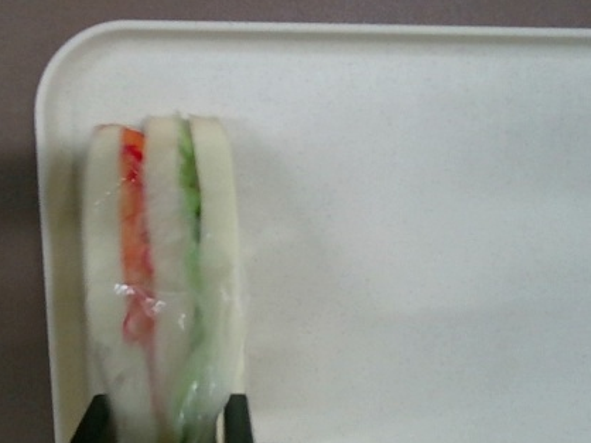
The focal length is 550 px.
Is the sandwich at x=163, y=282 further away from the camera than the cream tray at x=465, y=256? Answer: nope
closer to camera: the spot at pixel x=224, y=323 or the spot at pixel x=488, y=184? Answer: the spot at pixel x=224, y=323
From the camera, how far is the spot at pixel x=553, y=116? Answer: 9 inches
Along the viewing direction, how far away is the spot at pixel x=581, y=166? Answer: 9 inches
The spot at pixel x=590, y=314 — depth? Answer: 10 inches
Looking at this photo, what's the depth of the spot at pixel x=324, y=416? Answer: 9 inches
